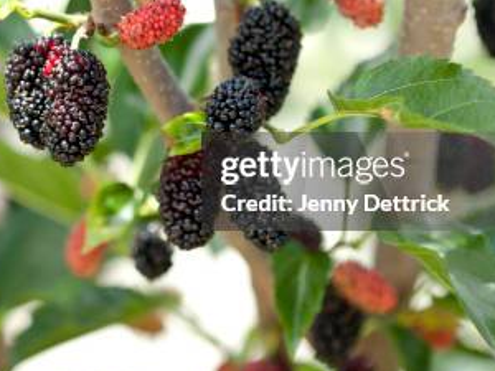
**From this vantage point, how far off is the surface at (40, 112)?**
38.9 centimeters

**From this vantage point, how far off is the mulberry cluster near (56, 98)?**
38.5 centimeters

**From this vantage point, how far off is the surface at (226, 167)?**
42.0 centimeters

**From this vantage point, how far off is the surface at (274, 226)?**
41.3 centimeters

**From this vantage point, how far off is the surface at (449, 75)?**
39.1 centimeters

**How far from the surface at (40, 112) is the mulberry cluster near (56, 98)?**
0.6 centimeters

